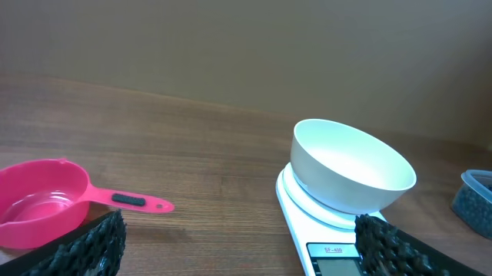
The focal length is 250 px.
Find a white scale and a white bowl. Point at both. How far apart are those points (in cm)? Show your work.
White scale: pixel (321, 226), depth ≈ 31.3 cm
White bowl: pixel (325, 152), depth ≈ 41.4 cm
Difference across the image ≈ 9.6 cm
Depth difference = 41.4 − 31.3 = 10.1 cm
Total distance = √(difference across the image² + depth difference²) = √(9.6² + 10.1²) = 13.9 cm
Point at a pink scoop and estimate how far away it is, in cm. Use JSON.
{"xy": [48, 190], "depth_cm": 27.6}
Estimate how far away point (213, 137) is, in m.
0.480
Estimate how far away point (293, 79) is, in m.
0.624
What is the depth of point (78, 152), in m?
0.355
